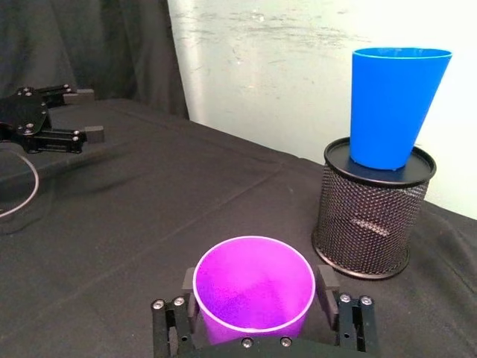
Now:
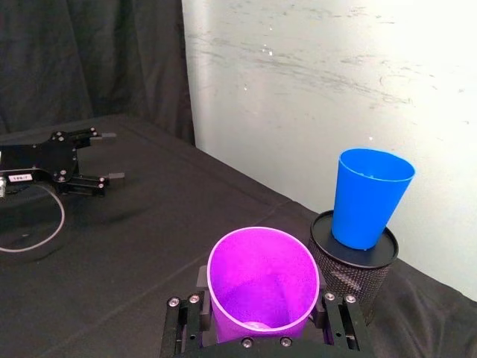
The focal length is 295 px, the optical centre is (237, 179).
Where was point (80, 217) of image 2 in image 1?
[63, 189]
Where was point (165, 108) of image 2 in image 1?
[157, 93]
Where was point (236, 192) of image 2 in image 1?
[235, 155]
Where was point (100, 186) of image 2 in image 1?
[75, 139]
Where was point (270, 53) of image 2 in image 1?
[262, 18]
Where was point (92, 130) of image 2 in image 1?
[66, 86]
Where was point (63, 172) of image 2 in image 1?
[30, 125]
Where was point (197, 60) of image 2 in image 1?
[186, 41]
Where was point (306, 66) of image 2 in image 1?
[301, 26]
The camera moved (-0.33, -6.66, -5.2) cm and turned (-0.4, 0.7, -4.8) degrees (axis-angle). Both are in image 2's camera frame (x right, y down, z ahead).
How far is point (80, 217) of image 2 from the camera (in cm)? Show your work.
Match in image 1: (63, 189)
Lens distortion: small
With the camera's turn undone = (63, 189) rotated by (0.4, -0.7, 4.8) degrees = (58, 172)
Parallax in y = 172 − 217 = -45 px
Pixels from centre = 172 − 179 = -7 px
Depth = (focal length × move down − pixels from centre × move ahead) / parallax = (295 × (-6.66) − (-7) × (-5.2)) / (-45) = (-1964.7 − 36.4) / (-45) = -2001.1 / (-45) = 44.5 cm
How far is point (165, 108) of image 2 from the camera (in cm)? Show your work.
Match in image 1: (157, 93)
Lens distortion: small
With the camera's turn undone = (157, 93) rotated by (0.4, -0.7, 4.8) degrees = (161, 84)
Parallax in y = 84 − 108 = -24 px
Pixels from centre = 84 − 179 = -95 px
Depth = (focal length × move down − pixels from centre × move ahead) / parallax = (295 × (-6.66) − (-95) × (-5.2)) / (-24) = (-1964.7 − 494) / (-24) = -2458.7 / (-24) = 102.4 cm
